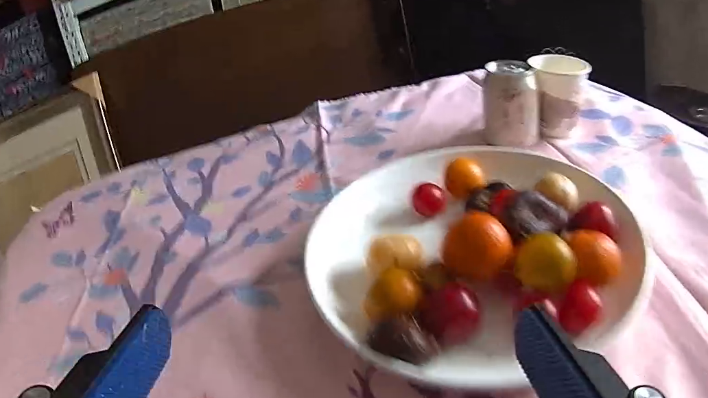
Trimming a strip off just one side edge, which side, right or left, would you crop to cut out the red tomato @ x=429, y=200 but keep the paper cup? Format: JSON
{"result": "left"}
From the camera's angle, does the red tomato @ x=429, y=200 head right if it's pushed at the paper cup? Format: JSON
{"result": "yes"}
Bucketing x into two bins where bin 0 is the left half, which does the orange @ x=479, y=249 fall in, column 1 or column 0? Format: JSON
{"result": "column 1"}
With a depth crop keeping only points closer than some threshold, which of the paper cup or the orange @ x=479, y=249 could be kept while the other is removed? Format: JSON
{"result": "the orange"}
